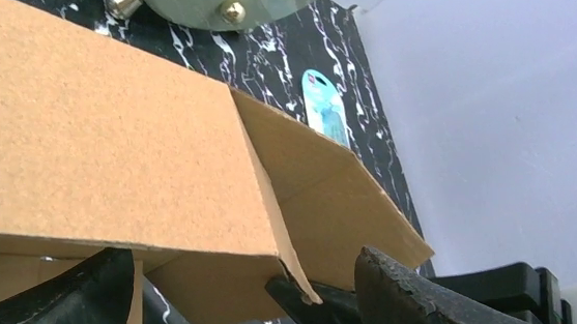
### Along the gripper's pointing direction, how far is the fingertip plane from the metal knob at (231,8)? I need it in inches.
~11.4 in

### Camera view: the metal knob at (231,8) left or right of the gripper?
left

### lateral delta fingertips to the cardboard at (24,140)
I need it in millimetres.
44 mm to the left

